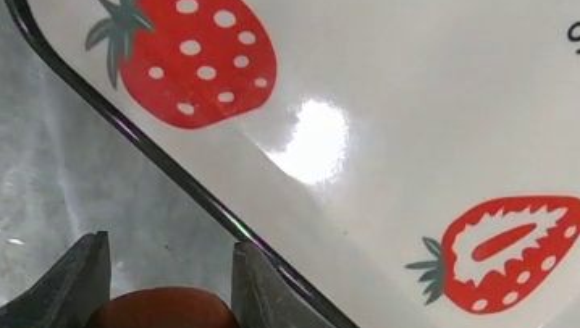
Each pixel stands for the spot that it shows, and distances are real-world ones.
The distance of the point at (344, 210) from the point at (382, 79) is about 4.6 centimetres.
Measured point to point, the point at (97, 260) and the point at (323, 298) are 13.3 centimetres apart.
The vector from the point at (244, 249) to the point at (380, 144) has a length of 10.8 centimetres.
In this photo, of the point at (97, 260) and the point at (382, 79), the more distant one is the point at (382, 79).
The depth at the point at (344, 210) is 24.5 centimetres.
